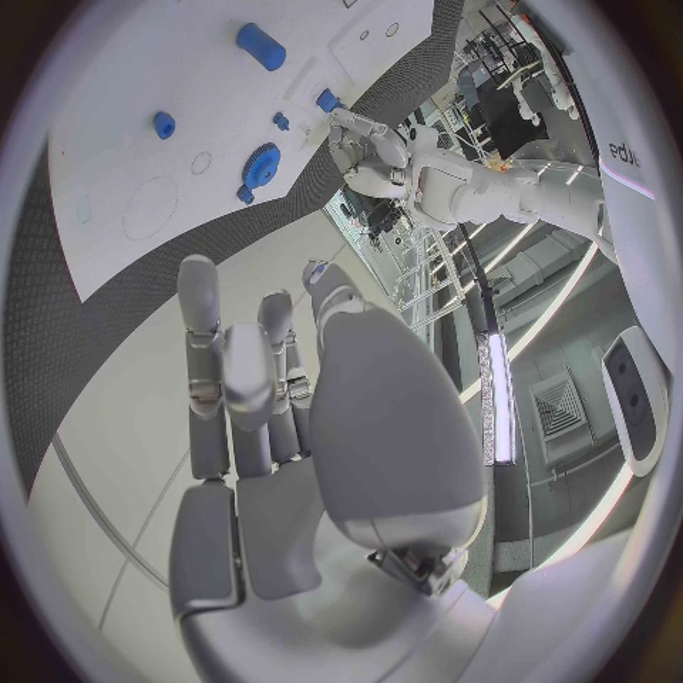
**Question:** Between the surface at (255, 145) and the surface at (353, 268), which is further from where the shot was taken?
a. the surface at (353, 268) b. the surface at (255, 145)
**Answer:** a. the surface at (353, 268)

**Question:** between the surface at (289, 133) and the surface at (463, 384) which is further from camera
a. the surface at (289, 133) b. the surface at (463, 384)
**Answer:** b. the surface at (463, 384)

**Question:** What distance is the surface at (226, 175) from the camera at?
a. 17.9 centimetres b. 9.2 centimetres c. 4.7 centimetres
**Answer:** a. 17.9 centimetres

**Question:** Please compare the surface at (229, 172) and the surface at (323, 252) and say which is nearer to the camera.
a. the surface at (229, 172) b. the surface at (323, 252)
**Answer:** a. the surface at (229, 172)

